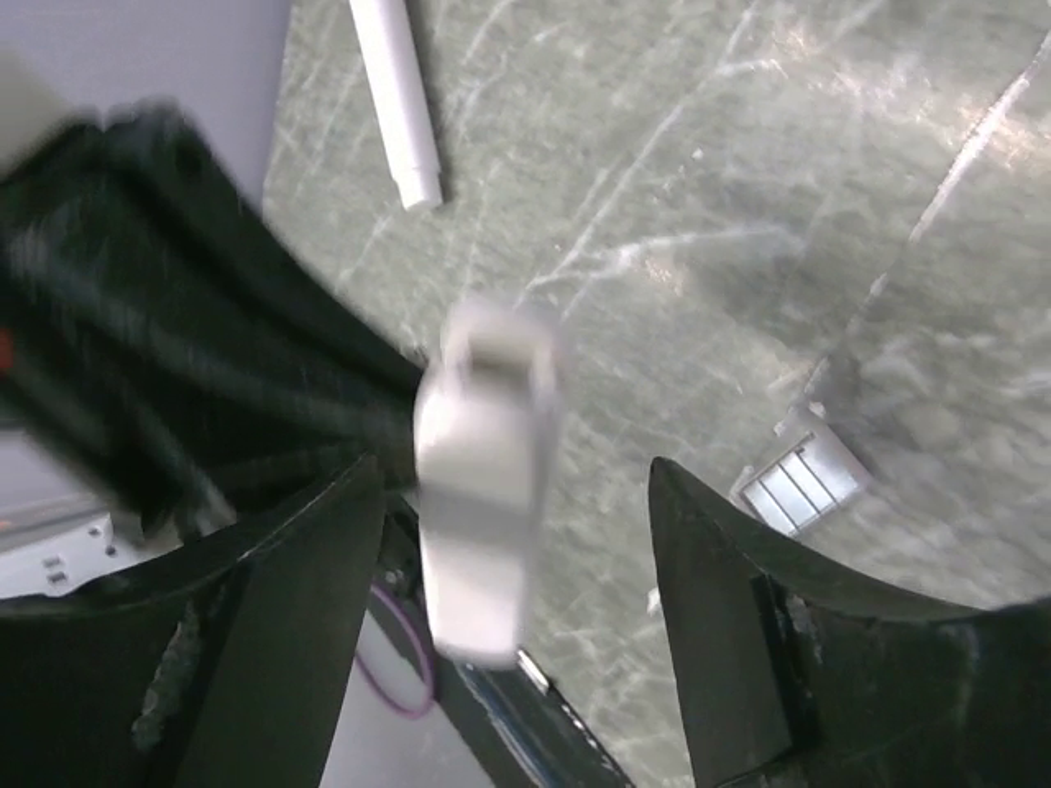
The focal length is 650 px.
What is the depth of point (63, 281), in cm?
12.0
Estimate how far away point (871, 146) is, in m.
0.25
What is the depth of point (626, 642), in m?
0.37
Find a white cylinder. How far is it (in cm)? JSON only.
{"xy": [417, 181], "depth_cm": 40.3}
